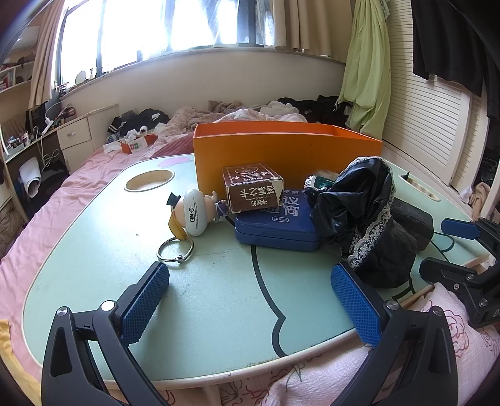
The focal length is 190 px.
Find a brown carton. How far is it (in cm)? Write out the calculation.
Position in the image: (254, 186)
Opposite edges: (226, 190), (282, 182)
Apparent size = sqrt((282 - 226)^2 + (190 - 182)^2) = 57 px
Actual size ≈ 4.1 cm
Depth = focal length * actual size / apparent size = 190 * 4.1 / 57 = 13.7 cm
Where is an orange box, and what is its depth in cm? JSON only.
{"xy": [294, 150], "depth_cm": 17.9}
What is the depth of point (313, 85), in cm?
101.1
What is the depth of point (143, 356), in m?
0.067
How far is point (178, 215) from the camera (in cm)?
14.1
